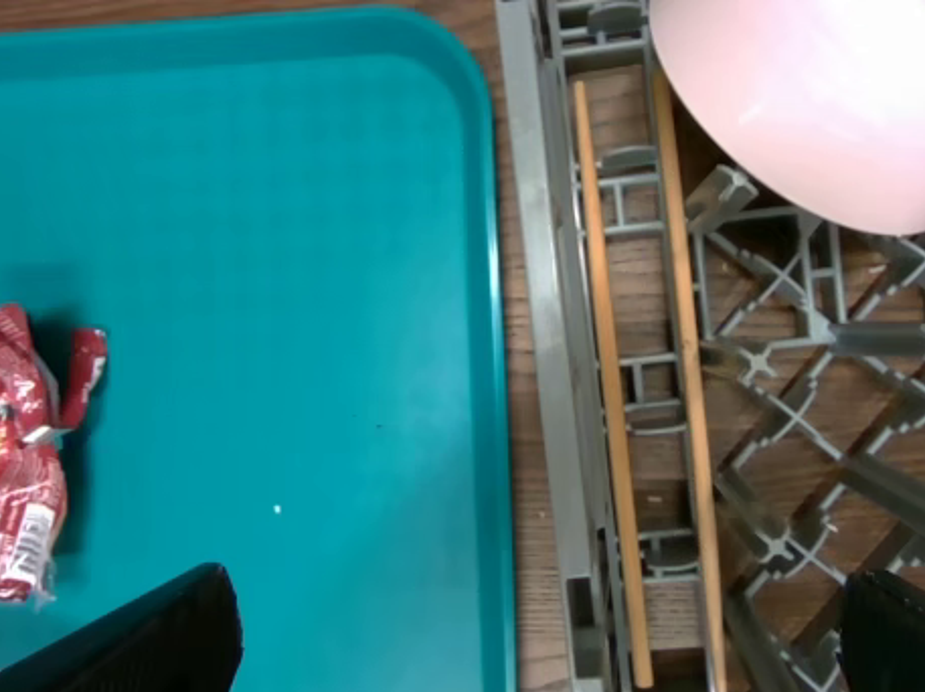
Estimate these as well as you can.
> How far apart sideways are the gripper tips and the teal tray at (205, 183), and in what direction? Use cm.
15 cm left.
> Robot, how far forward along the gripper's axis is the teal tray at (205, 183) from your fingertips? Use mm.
223 mm.
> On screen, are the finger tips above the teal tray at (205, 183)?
No.
